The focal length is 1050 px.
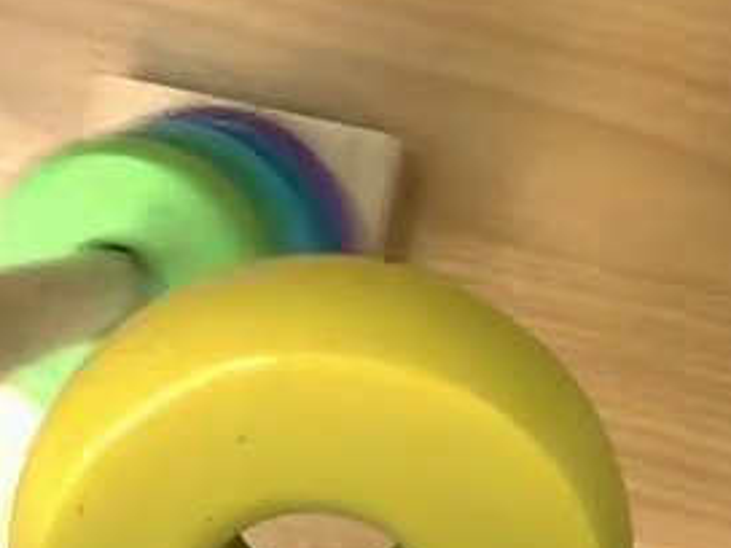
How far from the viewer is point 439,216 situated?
0.969 feet

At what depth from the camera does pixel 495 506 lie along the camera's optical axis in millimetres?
74

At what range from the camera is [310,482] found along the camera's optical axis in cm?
7.3

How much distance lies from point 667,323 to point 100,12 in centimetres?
18.3

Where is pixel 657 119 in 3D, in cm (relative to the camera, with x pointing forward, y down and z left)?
(29.0, -4.3, -8.0)

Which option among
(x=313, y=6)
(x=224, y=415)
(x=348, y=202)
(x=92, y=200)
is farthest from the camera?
(x=313, y=6)

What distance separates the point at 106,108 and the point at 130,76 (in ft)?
0.073

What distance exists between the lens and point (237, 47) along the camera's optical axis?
0.293 metres

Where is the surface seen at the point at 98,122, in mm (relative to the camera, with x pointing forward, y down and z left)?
(278, -41, 72)

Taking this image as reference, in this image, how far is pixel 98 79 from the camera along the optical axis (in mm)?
278

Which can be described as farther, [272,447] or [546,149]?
[546,149]

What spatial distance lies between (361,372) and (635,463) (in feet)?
0.805

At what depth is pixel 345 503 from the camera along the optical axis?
0.074 m

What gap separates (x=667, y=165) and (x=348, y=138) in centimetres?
9.0

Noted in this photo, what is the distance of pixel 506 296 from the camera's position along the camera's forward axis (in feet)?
0.974

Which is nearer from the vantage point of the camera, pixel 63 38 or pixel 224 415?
pixel 224 415

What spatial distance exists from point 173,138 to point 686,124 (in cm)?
15.0

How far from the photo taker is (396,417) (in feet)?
0.235

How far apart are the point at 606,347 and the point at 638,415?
0.069ft

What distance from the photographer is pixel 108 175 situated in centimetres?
17.7

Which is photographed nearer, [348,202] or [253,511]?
[253,511]

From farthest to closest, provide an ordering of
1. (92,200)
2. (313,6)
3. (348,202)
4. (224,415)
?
1. (313,6)
2. (348,202)
3. (92,200)
4. (224,415)

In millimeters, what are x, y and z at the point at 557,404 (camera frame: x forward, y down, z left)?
(77, 9, -14)
